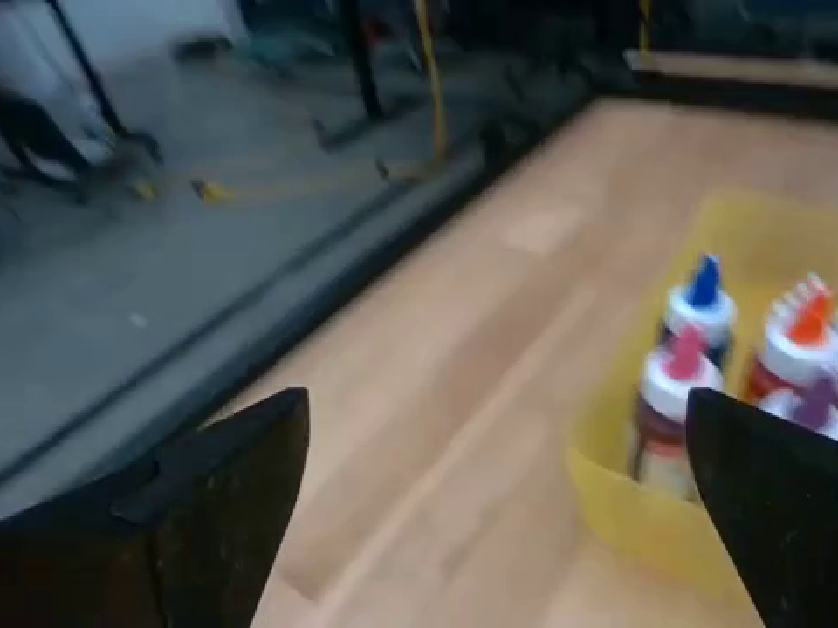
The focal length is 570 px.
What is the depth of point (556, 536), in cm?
28.6
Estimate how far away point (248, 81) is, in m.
3.780
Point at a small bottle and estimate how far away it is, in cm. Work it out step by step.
Location: (700, 306)
Edge pixels: (667, 300), (735, 315)
Apparent size = sqrt((735 - 667)^2 + (315 - 300)^2) = 70 px
Physical size: about 3.3 cm
Depth = focal length * physical size / apparent size = 570 * 3.3 / 70 = 26.9 cm
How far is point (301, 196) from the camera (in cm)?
243.8
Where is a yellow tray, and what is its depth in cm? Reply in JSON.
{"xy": [776, 238], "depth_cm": 39.4}
